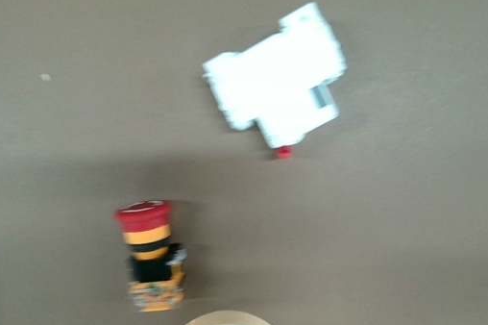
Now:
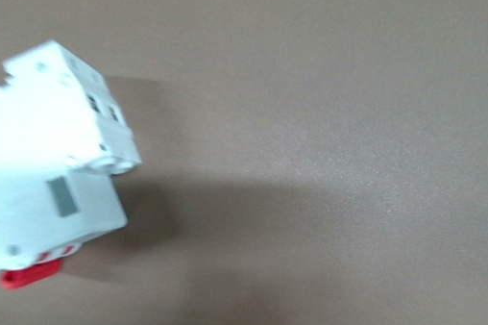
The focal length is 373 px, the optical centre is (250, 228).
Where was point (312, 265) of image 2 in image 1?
[448, 131]
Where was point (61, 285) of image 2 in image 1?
[288, 163]
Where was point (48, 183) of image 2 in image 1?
[310, 89]
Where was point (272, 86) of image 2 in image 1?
[420, 15]
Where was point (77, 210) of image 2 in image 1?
[326, 104]
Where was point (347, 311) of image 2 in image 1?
[470, 157]
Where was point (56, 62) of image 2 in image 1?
[312, 14]
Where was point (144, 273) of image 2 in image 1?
[341, 149]
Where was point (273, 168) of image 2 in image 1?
[421, 71]
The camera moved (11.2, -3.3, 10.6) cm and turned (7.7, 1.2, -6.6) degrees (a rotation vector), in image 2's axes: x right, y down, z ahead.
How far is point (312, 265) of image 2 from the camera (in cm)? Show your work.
Match in image 1: (448, 131)
Lens distortion: small
Corrected for the turn = (448, 131) rotated by (-7.7, -1.2, 6.6) degrees = (441, 206)
Shift in x = 441 − 312 = 129 px
Pixels from centre = 441 − 250 = 191 px
Depth = (focal length × move right − pixels from centre × move ahead) / shift = (373 × 11.2 − 191 × 10.6) / 129 = (4177.6 − 2024.6) / 129 = 2153 / 129 = 16.7 cm
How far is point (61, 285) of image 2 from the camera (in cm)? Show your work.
Match in image 1: (288, 163)
Lens distortion: small
Corrected for the turn = (288, 163) rotated by (-7.7, -1.2, 6.6) degrees = (284, 218)
Shift in x = 284 − 61 = 223 px
Pixels from centre = 284 − 250 = 34 px
Depth = (focal length × move right − pixels from centre × move ahead) / shift = (373 × 11.2 − 34 × 10.6) / 223 = (4177.6 − 360.4) / 223 = 3817.2 / 223 = 17.1 cm
